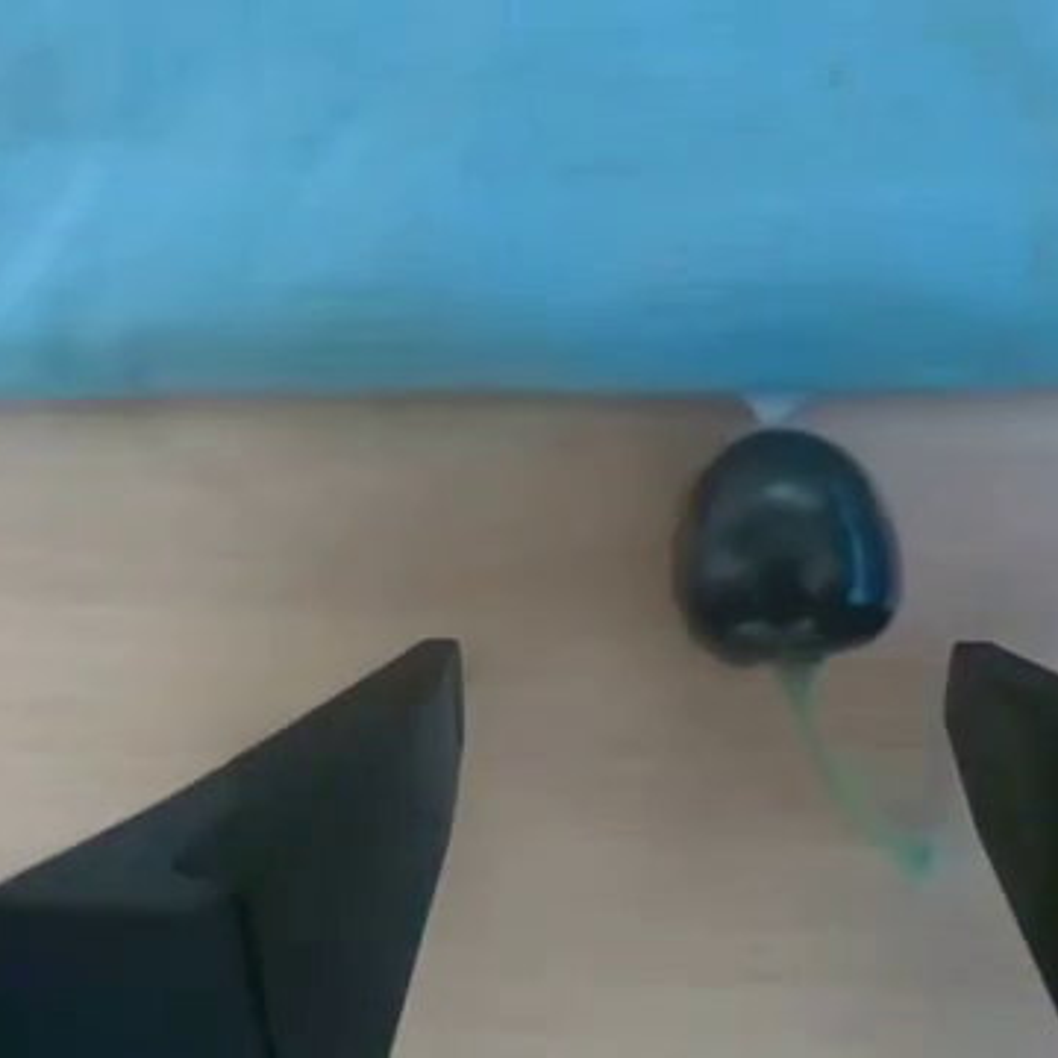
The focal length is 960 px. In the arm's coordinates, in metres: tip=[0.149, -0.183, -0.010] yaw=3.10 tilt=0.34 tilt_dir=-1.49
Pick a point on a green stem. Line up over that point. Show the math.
Green stem: pixel (803, 695)
Going straight down, the gripper lands at: (727, 678)
Gap right in the image ≈ 0.009 m
Gap up in the image ≈ -0.002 m
Image right, in the arm's axes = (cos(yaw), sin(yaw)) = (cos(3.10), sin(3.10)) = (-0.999, 0.042)
Image up, in the arm's axes = (-sin(yaw), cos(yaw)) = (-0.042, -0.999)
Move = gap right × image right + gap up × image up = 0.009 × (-0.999, 0.042) + (-0.002) × (-0.042, -0.999) = (-0.009, 0.002) m
Goal = tip + move = (0.149, -0.183) + (-0.009, 0.002) = (0.140, -0.181) m
Length of the move = √((-0.009)² + 0.002²) = 0.009 m
Lined up before the move (within 0.02 m)? 0.009 < 0.02, so yes
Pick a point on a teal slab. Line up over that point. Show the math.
Teal slab: pixel (492, 177)
Going straight down, the gripper lands at: (727, 678)
Gap right in the image ≈ -0.027 m
Gap up in the image ≈ 0.058 m
Image right, in the arm's axes = (cos(yaw), sin(yaw)) = (cos(3.10), sin(3.10)) = (-0.999, 0.042)
Image up, in the arm's axes = (-sin(yaw), cos(yaw)) = (-0.042, -0.999)
Move = gap right × image right + gap up × image up = -0.027 × (-0.999, 0.042) + 0.058 × (-0.042, -0.999) = (0.025, -0.059) m
Goal = tip + move = (0.149, -0.183) + (0.025, -0.059) = (0.174, -0.242) m
Length of the move = √(0.025² + (-0.059)²) = 0.064 m
Lined up before the move (within 0.02 m)? 0.064 ≥ 0.02, so no
